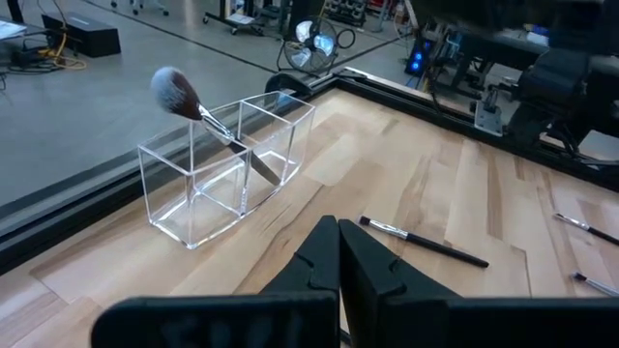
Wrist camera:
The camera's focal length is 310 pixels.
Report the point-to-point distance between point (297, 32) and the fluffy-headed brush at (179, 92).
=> 307.3 cm
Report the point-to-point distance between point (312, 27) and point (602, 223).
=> 300.8 cm
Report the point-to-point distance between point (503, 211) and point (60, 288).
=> 45.7 cm
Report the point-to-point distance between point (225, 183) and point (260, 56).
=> 324.6 cm
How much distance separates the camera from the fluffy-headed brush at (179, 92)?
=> 23.5 cm
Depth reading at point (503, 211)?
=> 39.8 cm
